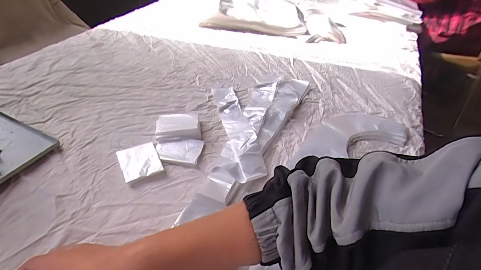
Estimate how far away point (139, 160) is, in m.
0.49
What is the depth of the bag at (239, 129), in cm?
58.6
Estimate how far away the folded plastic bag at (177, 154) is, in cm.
52.4
